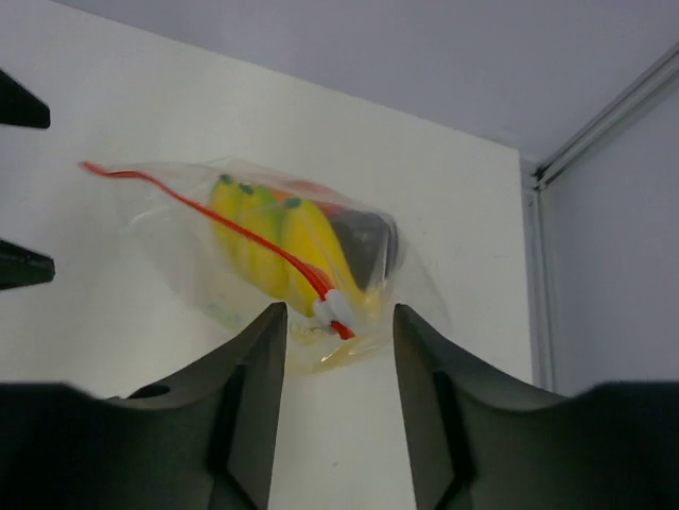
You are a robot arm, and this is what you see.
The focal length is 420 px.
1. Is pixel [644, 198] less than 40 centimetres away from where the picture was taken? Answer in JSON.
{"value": false}
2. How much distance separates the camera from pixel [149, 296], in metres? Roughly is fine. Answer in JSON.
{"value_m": 0.45}
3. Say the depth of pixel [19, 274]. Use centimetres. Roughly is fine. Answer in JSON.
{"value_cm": 16}
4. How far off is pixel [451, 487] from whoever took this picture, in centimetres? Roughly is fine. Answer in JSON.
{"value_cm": 7}
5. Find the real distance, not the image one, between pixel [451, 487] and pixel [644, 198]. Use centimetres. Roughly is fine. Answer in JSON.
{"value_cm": 59}
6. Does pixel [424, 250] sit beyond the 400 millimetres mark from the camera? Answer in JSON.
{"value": true}
